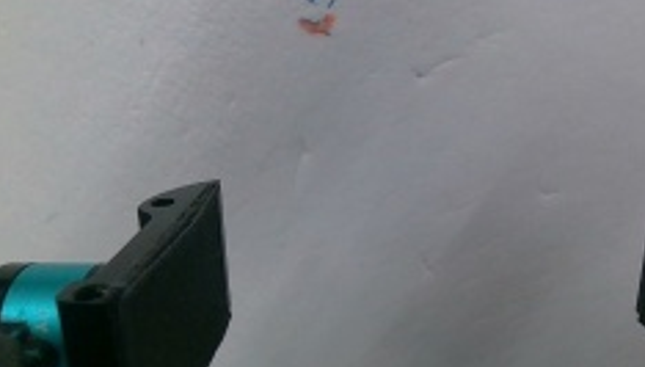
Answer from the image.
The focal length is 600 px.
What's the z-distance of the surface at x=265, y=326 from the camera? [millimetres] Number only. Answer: 170
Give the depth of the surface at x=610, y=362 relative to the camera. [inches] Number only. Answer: 5.8
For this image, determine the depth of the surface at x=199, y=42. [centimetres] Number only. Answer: 16.3
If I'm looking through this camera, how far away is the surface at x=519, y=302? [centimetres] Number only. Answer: 15.2
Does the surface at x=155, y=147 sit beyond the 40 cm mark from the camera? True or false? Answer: False
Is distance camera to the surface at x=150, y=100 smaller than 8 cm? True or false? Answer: False
